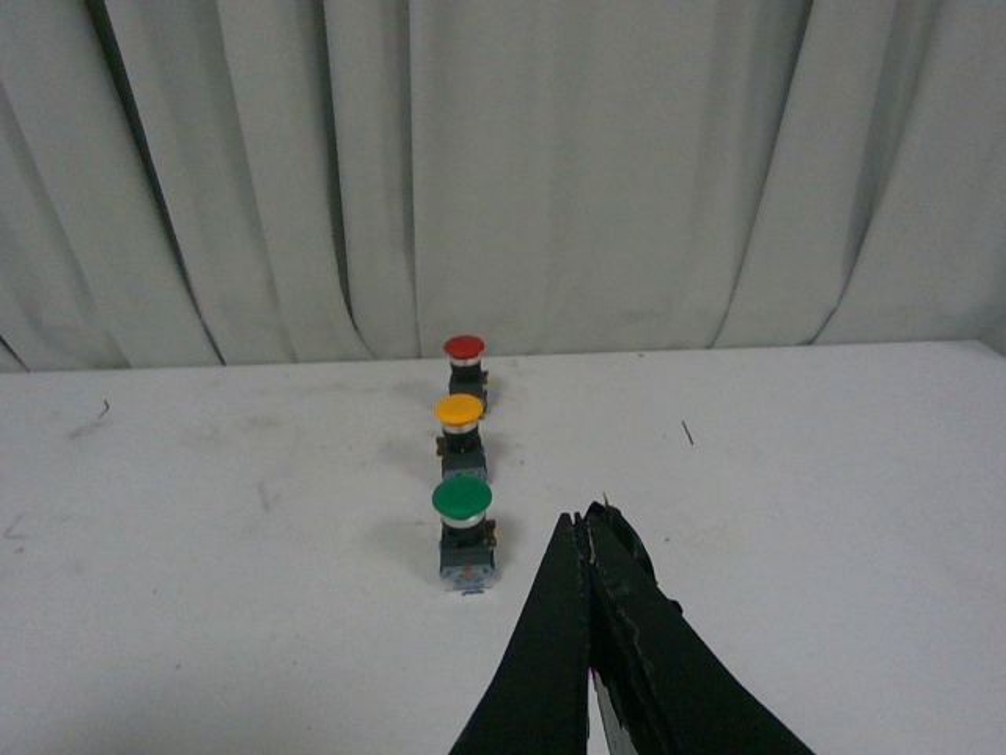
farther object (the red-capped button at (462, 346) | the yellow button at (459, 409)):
The red-capped button
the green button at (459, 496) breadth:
0.037 meters
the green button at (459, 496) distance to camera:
0.395 meters
